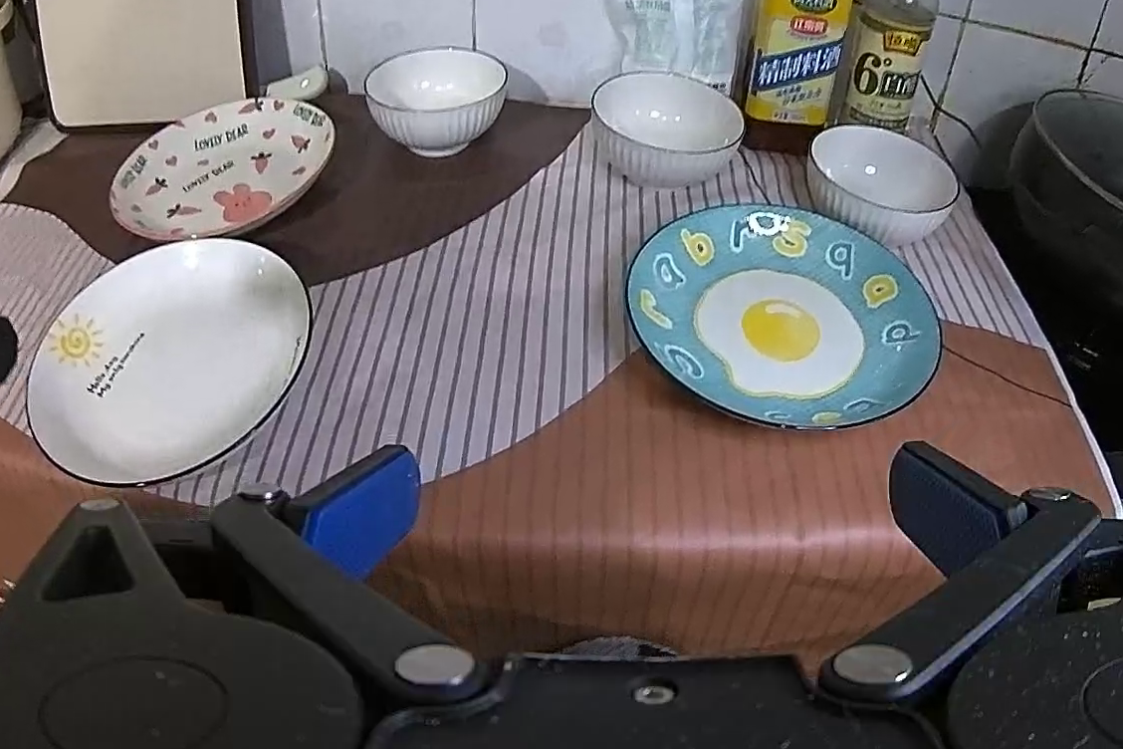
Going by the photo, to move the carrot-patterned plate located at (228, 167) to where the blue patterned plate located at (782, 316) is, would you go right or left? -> Right.
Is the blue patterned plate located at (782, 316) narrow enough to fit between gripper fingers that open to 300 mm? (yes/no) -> Yes.
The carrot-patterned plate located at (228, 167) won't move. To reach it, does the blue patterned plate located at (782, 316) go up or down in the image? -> Up.
